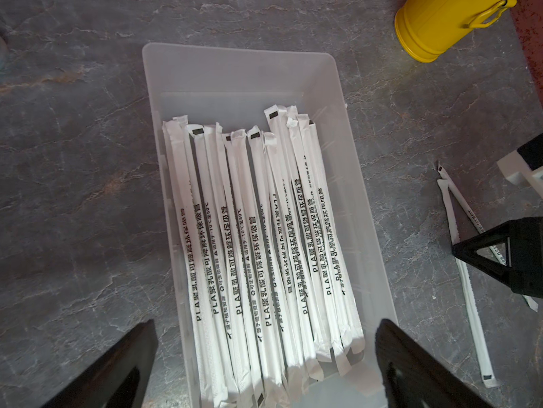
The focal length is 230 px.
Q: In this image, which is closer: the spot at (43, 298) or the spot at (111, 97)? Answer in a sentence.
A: That's the spot at (43, 298).
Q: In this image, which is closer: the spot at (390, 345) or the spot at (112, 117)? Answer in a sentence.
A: That's the spot at (390, 345).
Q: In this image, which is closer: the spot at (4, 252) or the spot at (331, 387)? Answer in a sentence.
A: That's the spot at (4, 252).
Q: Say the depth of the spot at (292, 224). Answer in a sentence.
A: The depth is 23.5 cm.
